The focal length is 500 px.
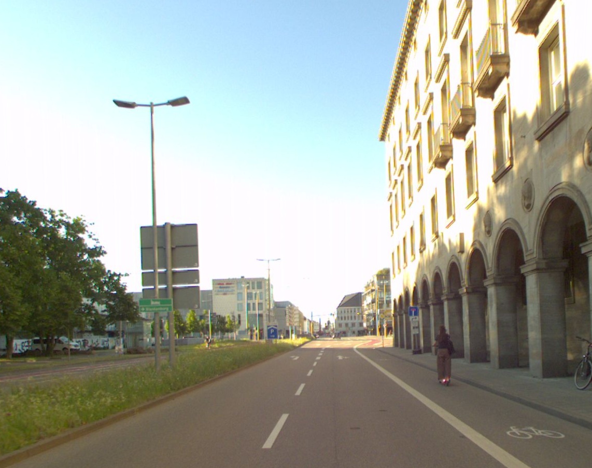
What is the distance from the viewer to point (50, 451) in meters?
6.45

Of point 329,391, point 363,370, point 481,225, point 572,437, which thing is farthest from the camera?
point 363,370

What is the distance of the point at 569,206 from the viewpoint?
13125 millimetres

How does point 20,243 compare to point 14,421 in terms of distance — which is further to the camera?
point 20,243

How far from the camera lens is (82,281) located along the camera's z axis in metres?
48.4

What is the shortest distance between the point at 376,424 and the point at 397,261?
116 feet

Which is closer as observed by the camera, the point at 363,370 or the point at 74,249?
the point at 363,370

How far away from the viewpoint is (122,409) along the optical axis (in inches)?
371

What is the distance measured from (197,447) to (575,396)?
25.3 ft

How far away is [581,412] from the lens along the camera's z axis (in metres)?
7.86

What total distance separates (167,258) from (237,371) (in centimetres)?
553

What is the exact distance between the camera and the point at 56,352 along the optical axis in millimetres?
53327

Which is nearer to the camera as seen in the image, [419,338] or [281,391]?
[281,391]

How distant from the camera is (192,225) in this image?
1781 centimetres

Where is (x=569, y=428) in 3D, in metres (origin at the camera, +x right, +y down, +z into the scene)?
(4.29, 2.96, 7.27)

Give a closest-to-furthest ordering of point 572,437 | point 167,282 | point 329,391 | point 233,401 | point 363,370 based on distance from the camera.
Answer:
point 572,437 < point 233,401 < point 329,391 < point 167,282 < point 363,370

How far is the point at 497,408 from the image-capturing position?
30.6 feet

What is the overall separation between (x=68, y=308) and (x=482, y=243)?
34664mm

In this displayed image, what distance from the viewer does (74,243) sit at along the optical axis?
50.3 metres

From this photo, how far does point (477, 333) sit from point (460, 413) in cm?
1243

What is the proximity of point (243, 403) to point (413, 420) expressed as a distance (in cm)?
406

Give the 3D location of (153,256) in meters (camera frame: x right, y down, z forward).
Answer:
(-4.89, 0.83, 17.70)

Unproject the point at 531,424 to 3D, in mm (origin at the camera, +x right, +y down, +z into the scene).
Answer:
(3844, 3032, 7620)
